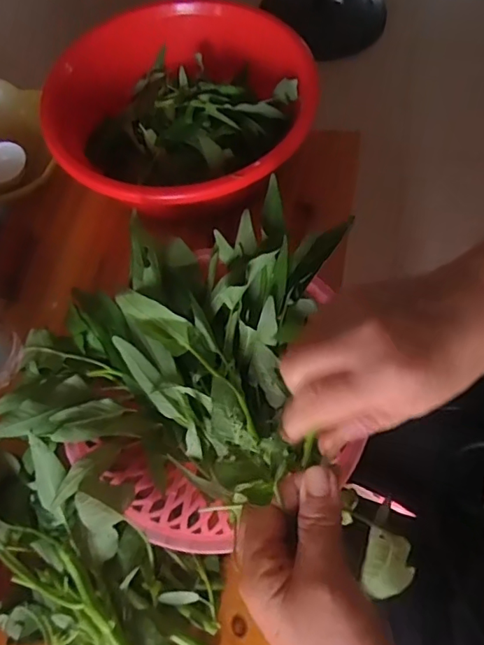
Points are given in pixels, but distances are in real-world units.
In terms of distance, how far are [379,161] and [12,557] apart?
1836 mm

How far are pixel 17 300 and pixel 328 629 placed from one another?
47.5cm

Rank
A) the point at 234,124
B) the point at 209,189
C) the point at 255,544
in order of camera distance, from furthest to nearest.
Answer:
the point at 234,124
the point at 209,189
the point at 255,544

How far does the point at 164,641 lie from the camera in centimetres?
40.7

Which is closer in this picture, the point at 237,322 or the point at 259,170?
the point at 237,322

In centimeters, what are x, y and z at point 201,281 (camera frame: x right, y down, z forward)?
(-3.8, -3.9, 48.1)

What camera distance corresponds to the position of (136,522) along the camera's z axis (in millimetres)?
398

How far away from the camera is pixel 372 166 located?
1.95 m

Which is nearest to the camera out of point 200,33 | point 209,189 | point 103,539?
point 103,539

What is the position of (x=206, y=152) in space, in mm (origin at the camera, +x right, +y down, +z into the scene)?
(-38, -184, 554)

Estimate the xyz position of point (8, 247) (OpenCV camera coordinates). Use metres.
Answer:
(-0.270, -0.086, 0.594)

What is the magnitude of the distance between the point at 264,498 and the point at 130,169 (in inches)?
16.68

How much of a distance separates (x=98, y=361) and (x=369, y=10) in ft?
5.32

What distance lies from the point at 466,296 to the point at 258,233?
0.764ft

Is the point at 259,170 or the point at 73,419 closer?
the point at 73,419

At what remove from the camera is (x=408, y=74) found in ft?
5.69

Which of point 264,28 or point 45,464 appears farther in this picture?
point 264,28

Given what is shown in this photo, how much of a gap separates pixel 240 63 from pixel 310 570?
614 mm

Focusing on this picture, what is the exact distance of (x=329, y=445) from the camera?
278mm

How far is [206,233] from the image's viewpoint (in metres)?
0.59

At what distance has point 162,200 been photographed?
1.671 ft

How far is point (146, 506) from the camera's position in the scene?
43.2cm

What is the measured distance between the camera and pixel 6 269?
0.59m
